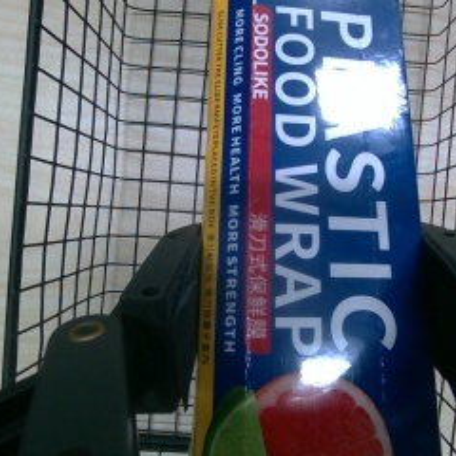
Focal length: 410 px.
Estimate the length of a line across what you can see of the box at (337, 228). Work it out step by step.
Physical span ≈ 4.4 cm
Edge pixels: (204, 228), (418, 228)
Span in pixels = 418 − 204 = 214 px
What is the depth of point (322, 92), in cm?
9.0
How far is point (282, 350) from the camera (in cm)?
7.5
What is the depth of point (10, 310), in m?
0.115
